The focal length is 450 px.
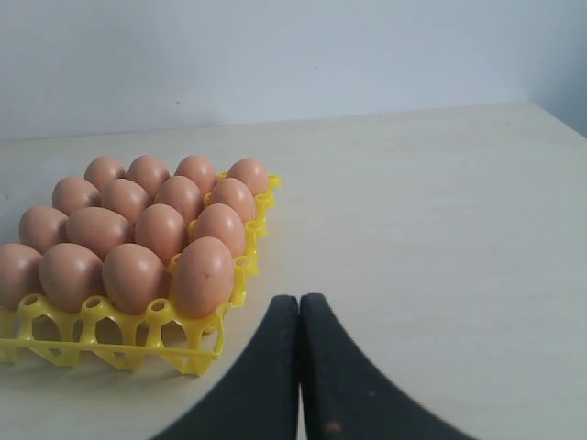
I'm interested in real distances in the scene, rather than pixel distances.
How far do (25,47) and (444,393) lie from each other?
2.178ft

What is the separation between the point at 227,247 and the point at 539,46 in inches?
22.73

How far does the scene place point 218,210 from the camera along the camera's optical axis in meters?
0.36

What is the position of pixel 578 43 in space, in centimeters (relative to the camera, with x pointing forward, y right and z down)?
(66.3, 41.6, -23.1)

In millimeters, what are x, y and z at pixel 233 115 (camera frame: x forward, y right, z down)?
(699, -91, -133)

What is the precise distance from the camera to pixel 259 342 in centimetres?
9.1

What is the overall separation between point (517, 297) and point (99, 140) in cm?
58.9

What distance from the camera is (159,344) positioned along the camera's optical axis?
0.995 ft

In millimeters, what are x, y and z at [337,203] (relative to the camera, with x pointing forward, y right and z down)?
(496, 49, 1)

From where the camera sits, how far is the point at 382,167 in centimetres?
56.0

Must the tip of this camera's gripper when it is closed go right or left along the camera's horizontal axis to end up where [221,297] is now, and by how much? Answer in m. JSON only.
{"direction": "left", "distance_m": 0.051}

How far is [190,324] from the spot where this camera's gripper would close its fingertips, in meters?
0.21

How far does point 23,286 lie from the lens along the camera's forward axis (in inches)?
13.03

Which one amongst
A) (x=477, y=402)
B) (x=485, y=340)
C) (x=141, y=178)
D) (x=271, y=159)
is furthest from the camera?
(x=271, y=159)

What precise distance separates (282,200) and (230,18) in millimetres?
282

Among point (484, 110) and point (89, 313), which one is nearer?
point (89, 313)

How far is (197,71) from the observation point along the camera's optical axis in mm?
658

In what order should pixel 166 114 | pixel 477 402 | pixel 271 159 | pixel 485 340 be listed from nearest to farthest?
pixel 477 402 → pixel 485 340 → pixel 271 159 → pixel 166 114

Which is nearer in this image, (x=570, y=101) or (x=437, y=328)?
(x=437, y=328)

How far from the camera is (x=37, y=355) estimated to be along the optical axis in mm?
341

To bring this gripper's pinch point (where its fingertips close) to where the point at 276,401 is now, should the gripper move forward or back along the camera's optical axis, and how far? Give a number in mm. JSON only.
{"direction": "back", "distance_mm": 49}

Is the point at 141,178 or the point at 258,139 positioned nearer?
the point at 141,178

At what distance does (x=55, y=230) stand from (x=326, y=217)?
25.1 centimetres

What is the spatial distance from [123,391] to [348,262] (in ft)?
0.68

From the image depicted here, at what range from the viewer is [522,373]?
30.8cm

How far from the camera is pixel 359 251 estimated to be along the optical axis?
42.5 centimetres

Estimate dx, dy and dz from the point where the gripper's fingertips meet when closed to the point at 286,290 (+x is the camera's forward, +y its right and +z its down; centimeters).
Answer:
(26.6, -0.6, 4.2)
